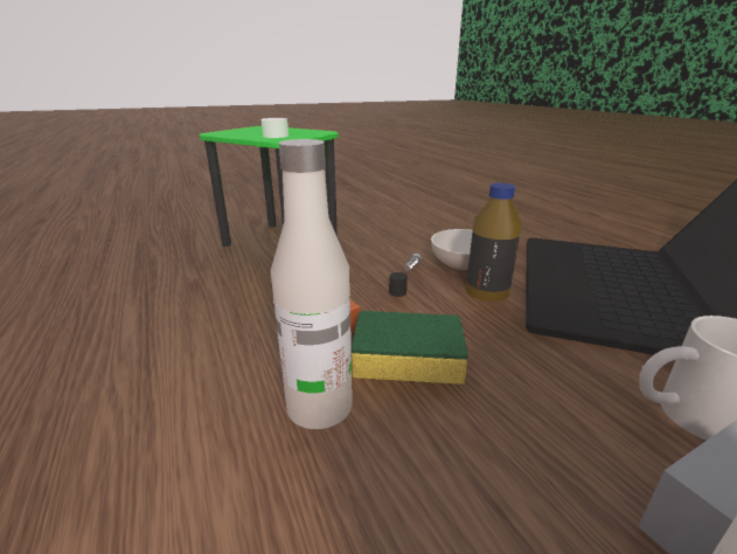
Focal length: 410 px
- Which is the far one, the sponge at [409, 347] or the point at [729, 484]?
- The sponge at [409, 347].
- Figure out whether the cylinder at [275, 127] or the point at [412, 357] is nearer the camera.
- The point at [412, 357].
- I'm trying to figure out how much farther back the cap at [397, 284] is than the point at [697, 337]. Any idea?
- 21.8 cm.
